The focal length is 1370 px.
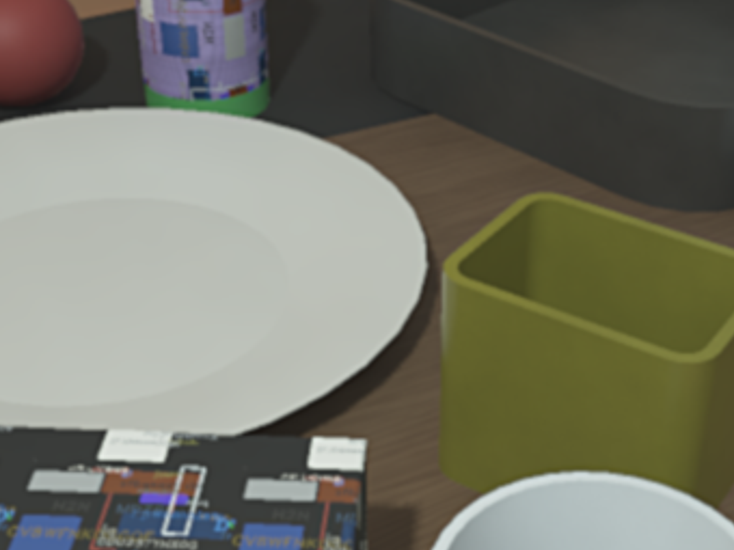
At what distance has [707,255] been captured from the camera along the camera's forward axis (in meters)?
0.449

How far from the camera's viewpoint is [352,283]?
0.559 metres

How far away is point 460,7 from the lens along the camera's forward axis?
32.17 inches

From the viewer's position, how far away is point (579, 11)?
2.732 feet

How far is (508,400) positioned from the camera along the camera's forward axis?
44.2cm

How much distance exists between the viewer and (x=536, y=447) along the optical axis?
44.4 cm

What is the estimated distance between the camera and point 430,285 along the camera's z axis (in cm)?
58.0

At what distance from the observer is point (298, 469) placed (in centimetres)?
38.7
